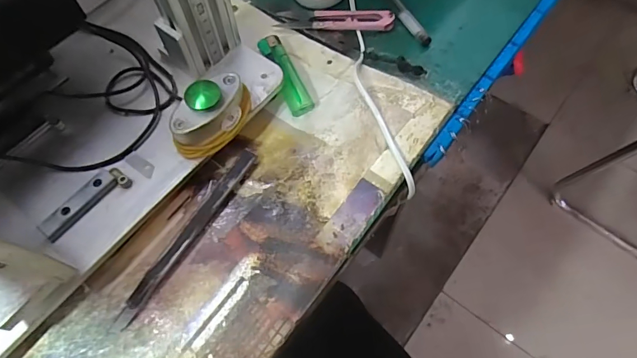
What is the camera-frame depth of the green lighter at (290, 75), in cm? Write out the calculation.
Opposite edges: (264, 37), (306, 113)
Actual span across the view: about 6.9 cm
Span in the image = sqrt((306 - 264)^2 + (113 - 37)^2) = 87 px
Focal length: about 410 px
Depth = focal length * actual span / span in the image = 410 * 6.9 / 87 = 32.5 cm
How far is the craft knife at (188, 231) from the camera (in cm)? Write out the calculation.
Opposite edges: (253, 152), (130, 309)
Actual span across the view: about 13.4 cm
Span in the image = sqrt((253 - 130)^2 + (309 - 152)^2) = 199 px
Depth = focal length * actual span / span in the image = 410 * 13.4 / 199 = 27.6 cm
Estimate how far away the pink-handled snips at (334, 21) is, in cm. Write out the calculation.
Opposite edges: (274, 25), (393, 24)
Actual span across the view: about 10.2 cm
Span in the image = sqrt((393 - 274)^2 + (25 - 24)^2) = 119 px
Depth = focal length * actual span / span in the image = 410 * 10.2 / 119 = 35.1 cm
